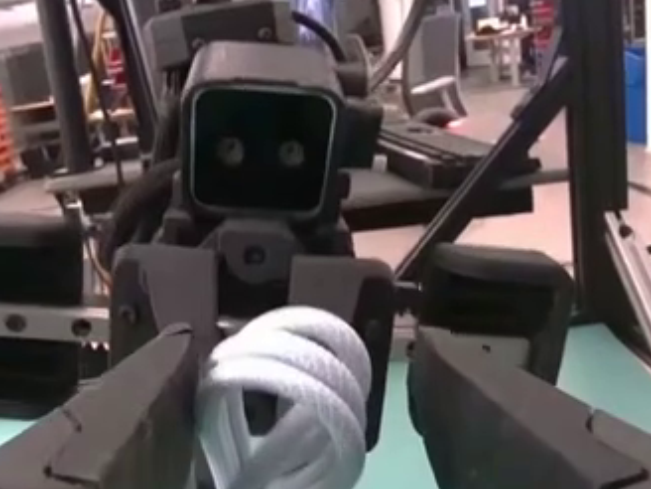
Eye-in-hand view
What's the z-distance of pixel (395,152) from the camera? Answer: 100.9 centimetres
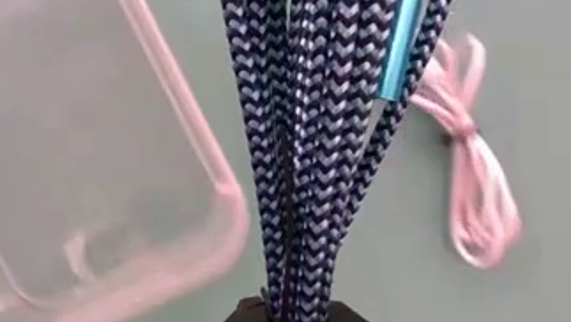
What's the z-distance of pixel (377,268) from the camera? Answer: 29.5 centimetres
